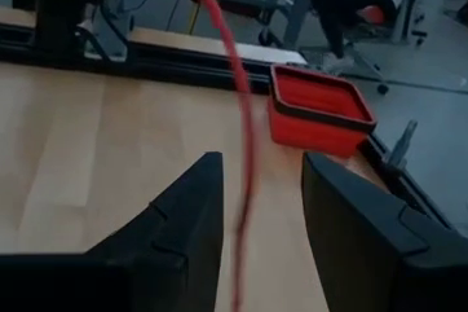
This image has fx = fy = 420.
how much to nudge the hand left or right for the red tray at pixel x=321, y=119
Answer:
right: 9.2 centimetres
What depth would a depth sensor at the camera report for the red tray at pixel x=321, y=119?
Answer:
44.4 centimetres
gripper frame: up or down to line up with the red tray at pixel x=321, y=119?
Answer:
down
